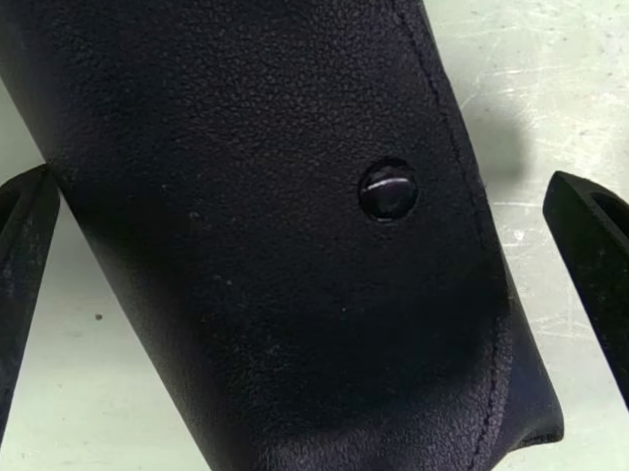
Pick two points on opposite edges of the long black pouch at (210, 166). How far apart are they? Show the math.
Physical size ≈ 6.4 cm
Opposite edges: (84, 234), (436, 48)
Apparent size = √((436 - 84)² + (234 - 48)²) = 398 px
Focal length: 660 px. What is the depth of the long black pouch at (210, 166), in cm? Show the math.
Distance = focal length · physical size / apparent size = 660 · 6.4 / 398 = 10.6 cm
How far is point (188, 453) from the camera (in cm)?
16.0
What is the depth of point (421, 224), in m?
0.108
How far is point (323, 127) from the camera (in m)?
0.100
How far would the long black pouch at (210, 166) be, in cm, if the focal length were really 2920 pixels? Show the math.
Distance = focal length · physical size / apparent size = 2920 · 6.4 / 398 = 47.0 cm
